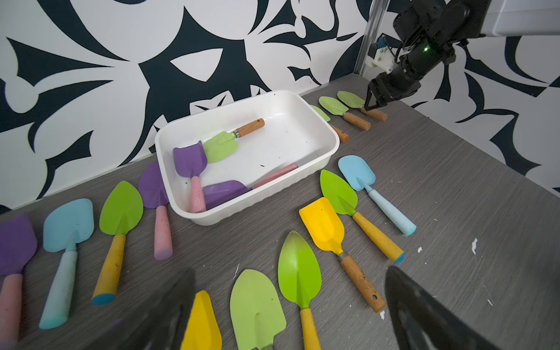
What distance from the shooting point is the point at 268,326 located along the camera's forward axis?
285mm

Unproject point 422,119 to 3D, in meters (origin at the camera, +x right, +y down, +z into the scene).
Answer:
(0.425, -0.142, 0.609)

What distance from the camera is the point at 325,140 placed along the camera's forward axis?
46.8 centimetres

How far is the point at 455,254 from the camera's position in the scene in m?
0.367

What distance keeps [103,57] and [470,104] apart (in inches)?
35.58

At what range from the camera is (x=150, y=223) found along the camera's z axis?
1.219 ft

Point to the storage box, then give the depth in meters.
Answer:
(285, 142), 0.508 meters

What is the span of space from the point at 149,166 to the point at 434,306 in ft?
1.677

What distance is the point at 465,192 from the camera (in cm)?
45.4

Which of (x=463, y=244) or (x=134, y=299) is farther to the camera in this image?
(x=463, y=244)

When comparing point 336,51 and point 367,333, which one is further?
point 336,51

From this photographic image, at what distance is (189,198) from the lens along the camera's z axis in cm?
38.7

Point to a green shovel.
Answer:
(221, 145)

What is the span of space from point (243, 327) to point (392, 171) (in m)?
0.432

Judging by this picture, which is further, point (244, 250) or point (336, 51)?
point (336, 51)

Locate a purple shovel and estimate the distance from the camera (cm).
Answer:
[190, 159], 43.1 cm

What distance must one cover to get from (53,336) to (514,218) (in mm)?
833

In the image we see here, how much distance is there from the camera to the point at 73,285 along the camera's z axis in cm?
30.6

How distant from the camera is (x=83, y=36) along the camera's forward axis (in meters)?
0.322

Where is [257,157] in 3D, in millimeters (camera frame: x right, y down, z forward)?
(-68, -24, 472)
